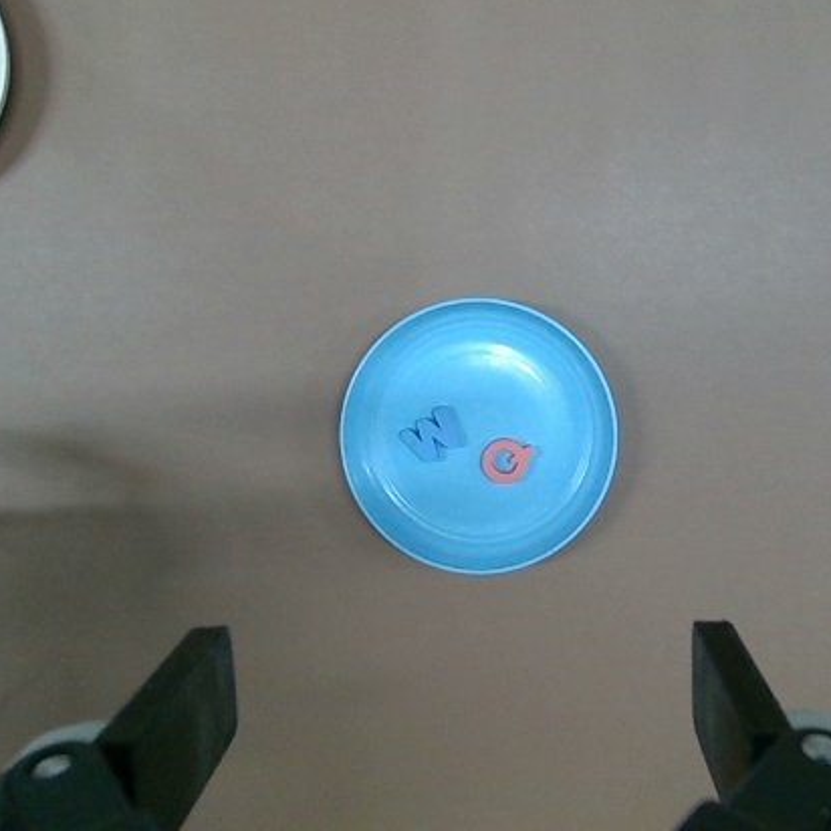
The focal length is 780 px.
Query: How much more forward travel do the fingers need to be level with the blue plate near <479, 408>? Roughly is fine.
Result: Around 409 millimeters
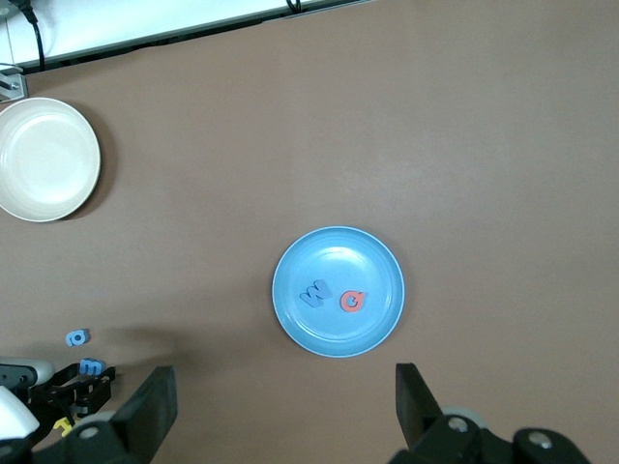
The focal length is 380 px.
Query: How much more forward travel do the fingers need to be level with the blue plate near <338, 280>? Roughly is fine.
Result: Around 411 millimeters
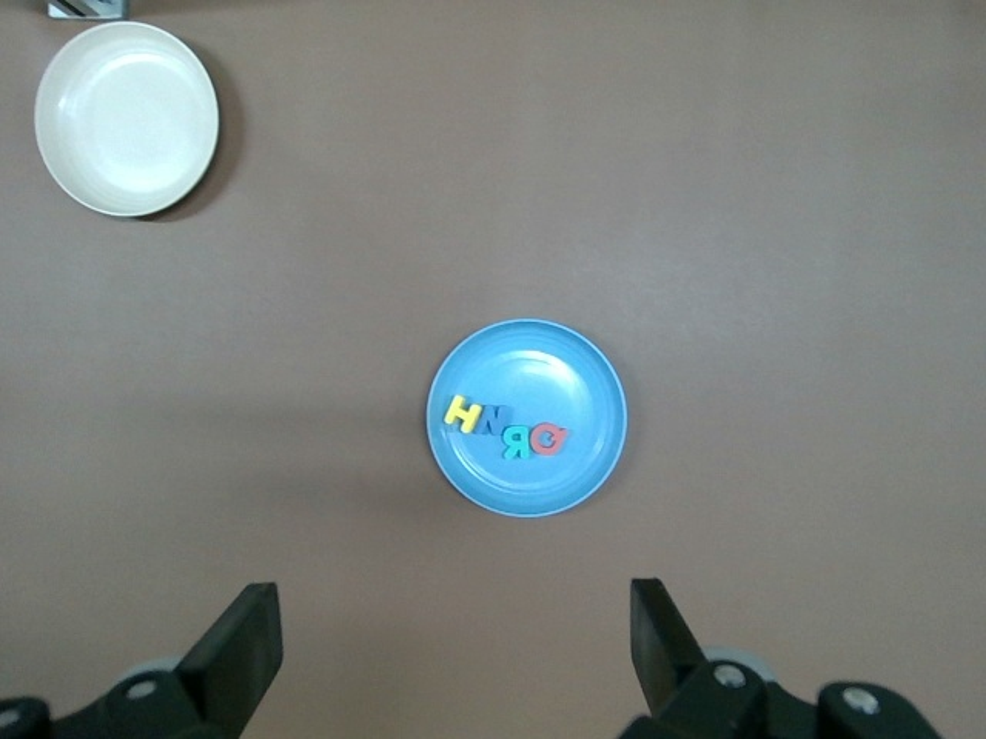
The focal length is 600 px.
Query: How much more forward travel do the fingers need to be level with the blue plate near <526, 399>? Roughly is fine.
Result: Around 447 millimeters
